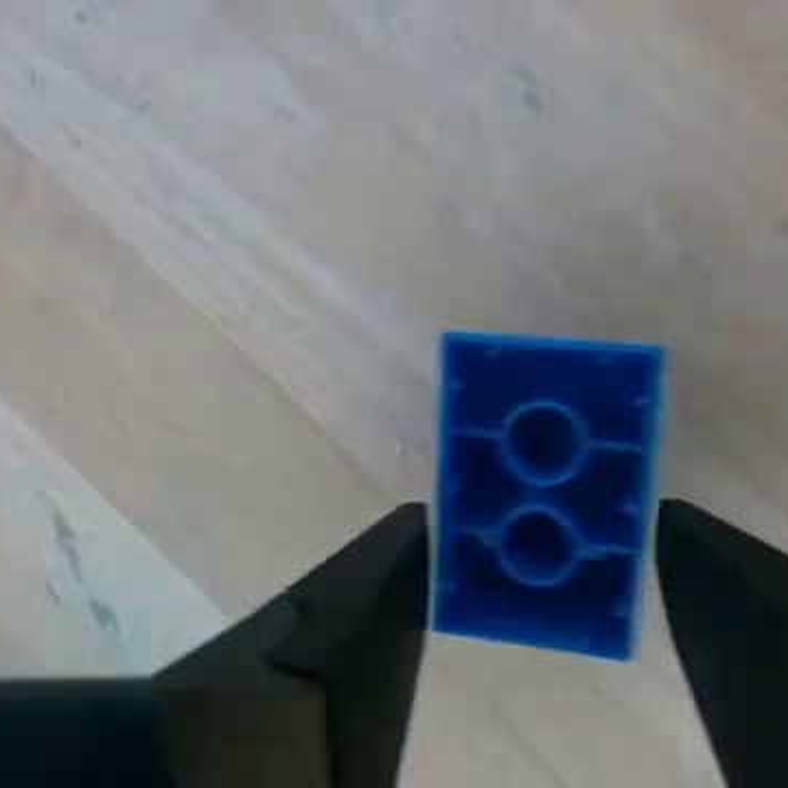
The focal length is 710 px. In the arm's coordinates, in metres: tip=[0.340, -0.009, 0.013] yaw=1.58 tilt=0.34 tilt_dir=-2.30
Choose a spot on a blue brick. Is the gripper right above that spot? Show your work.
Blue brick: at (543, 491)
Where the gripper would land: (537, 524)
Error right in the picture ≈ 0.002 m
Error up in the picture ≈ 0.007 m
Picture right, in the arm's axes = (cos(yaw), sin(yaw)) = (cos(1.58), sin(1.58)) = (-0.009, 1.000)
Picture up, in the arm's axes = (-sin(yaw), cos(yaw)) = (-1.000, -0.009)
Move = error right * picture right + error up * picture up = 0.002 * (-0.009, 1.000) + 0.007 * (-1.000, -0.009) = (-0.007, 0.002) m
Target = tip + move = (0.340, -0.009) + (-0.007, 0.002) = (0.333, -0.007) m
Length of the move = sqrt((-0.007)^2 + 0.002^2) = 0.007 m
Lined up (within 0.02 m)? 0.007 < 0.02, so yes
